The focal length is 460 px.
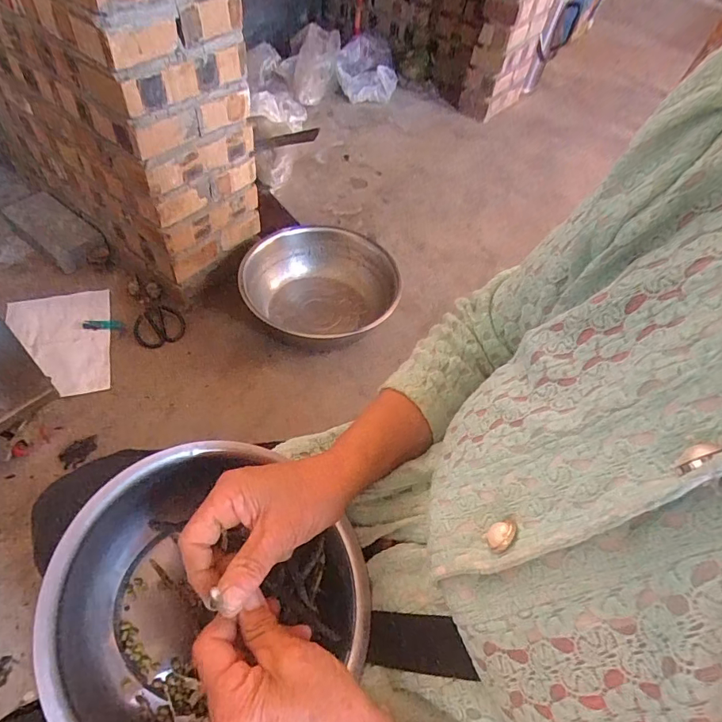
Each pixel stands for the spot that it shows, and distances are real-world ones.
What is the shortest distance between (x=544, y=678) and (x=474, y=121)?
1742 mm

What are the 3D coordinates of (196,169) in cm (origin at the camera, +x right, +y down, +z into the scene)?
(-29.8, -34.0, 83.6)

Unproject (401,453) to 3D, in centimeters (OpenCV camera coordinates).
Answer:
(2.9, 7.0, 34.4)

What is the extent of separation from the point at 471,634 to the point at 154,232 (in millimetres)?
866

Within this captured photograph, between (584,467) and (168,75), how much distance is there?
785mm

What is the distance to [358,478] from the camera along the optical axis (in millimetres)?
304

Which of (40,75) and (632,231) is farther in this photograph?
(40,75)

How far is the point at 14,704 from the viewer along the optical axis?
1.787 ft

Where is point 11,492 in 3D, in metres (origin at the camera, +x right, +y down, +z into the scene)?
(-0.570, 0.215, 0.704)

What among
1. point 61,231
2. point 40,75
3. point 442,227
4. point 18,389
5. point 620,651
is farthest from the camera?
point 442,227

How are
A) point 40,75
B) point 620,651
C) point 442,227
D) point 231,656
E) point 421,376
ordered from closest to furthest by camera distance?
1. point 620,651
2. point 231,656
3. point 421,376
4. point 40,75
5. point 442,227

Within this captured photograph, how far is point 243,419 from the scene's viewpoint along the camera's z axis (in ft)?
2.801

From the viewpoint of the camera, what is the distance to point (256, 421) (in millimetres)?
856

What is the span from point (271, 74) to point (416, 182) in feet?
1.993

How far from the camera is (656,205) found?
23.1cm

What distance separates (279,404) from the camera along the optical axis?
87.7 centimetres

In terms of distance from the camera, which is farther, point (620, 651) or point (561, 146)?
point (561, 146)

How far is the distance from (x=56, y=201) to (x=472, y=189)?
3.562ft

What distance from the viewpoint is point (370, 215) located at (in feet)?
4.207

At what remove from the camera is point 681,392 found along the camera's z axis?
0.610 feet

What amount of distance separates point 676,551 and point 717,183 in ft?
0.509

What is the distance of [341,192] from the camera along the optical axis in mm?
1341

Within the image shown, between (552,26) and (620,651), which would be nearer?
(620,651)
